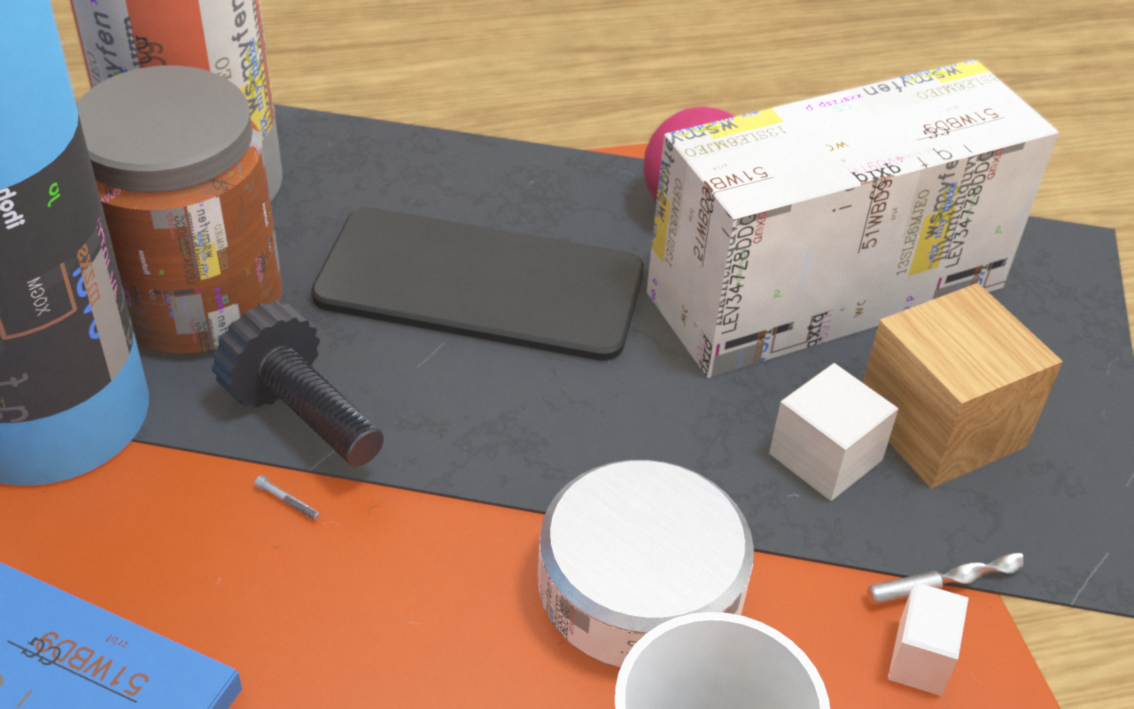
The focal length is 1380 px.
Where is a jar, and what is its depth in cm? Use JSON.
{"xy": [182, 202], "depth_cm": 58.5}
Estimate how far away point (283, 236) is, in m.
0.71
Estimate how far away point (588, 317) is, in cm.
66.9
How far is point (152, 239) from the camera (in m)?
0.59
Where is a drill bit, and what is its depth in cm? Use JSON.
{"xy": [937, 579], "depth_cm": 56.8}
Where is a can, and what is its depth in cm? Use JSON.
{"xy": [639, 555], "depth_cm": 53.7}
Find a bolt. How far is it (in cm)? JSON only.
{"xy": [285, 497], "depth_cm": 59.1}
